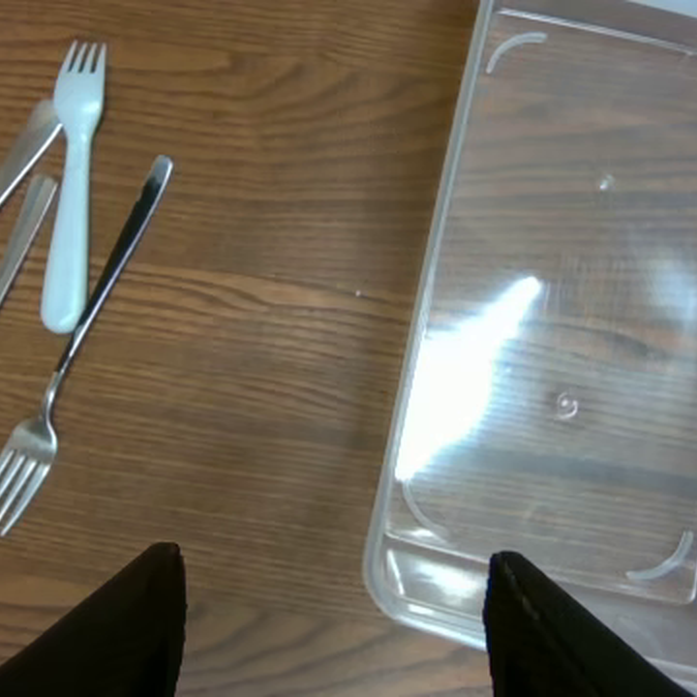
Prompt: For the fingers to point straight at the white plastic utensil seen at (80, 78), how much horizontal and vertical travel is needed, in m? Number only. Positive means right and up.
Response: (-0.14, +0.06)

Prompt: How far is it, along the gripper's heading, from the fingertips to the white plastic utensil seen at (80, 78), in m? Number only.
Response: 0.28

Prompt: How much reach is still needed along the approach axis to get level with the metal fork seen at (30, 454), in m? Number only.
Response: 0.18

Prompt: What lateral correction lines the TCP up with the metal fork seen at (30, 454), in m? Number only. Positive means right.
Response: -0.15

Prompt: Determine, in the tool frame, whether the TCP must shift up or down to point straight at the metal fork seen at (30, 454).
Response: down

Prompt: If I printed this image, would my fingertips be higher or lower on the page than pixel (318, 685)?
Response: higher

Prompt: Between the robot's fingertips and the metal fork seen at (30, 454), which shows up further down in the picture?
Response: the robot's fingertips

